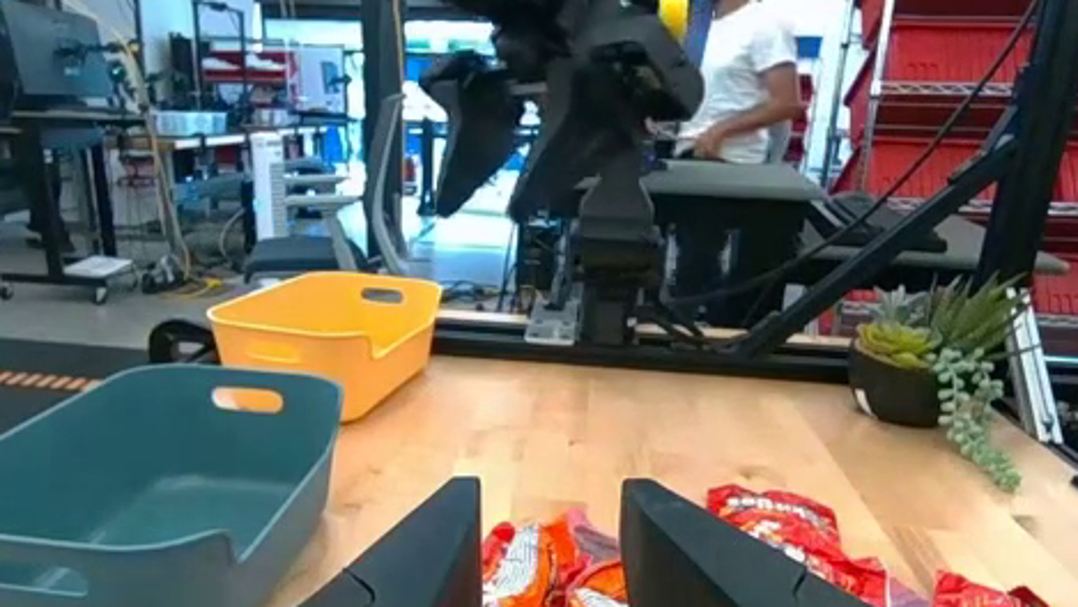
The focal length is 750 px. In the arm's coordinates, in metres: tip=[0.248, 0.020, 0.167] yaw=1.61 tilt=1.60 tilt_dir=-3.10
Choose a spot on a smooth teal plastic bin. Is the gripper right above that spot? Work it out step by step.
Smooth teal plastic bin: pixel (120, 575)
Spot straight below the gripper: below the picture
Error right in the picture ≈ -0.152 m
Error up in the picture ≈ 0.146 m
Picture right, in the arm's axes = (cos(yaw), sin(yaw)) = (cos(1.61), sin(1.61)) = (-0.039, 0.999)
Picture up, in the arm's axes = (-sin(yaw), cos(yaw)) = (-0.999, -0.039)
Move = error right × picture right + error up × picture up = -0.152 × (-0.039, 0.999) + 0.146 × (-0.999, -0.039) = (-0.140, -0.158) m
New position = tip + move = (0.248, 0.020) + (-0.140, -0.158) = (0.108, -0.138) m
Distance to move = √((-0.140)² + (-0.158)²) = 0.211 m
Lined up (within 0.02 m)? 0.211 ≥ 0.02, so no
